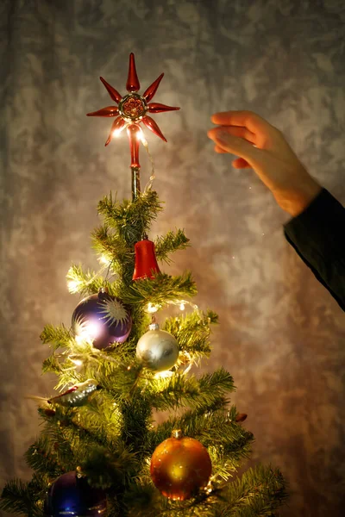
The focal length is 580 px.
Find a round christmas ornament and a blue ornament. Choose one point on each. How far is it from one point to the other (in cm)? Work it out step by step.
Round christmas ornament: pixel (180, 466), depth: about 71.9 cm
Blue ornament: pixel (74, 498), depth: about 72.8 cm
Gap in the image plane: about 14.1 cm
Depth gap = 72.8 - 71.9 = 0.9 cm
Straight-line distance = sqrt(gap in the image plane^2 + depth gap^2) = sqrt(14.1^2 + 0.9^2) = 14.1 cm
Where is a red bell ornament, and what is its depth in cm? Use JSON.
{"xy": [145, 260], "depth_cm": 81.0}
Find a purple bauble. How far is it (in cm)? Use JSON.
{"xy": [102, 320], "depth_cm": 78.7}
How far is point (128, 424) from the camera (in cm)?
81.0
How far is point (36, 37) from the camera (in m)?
1.145
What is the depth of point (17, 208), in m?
1.139
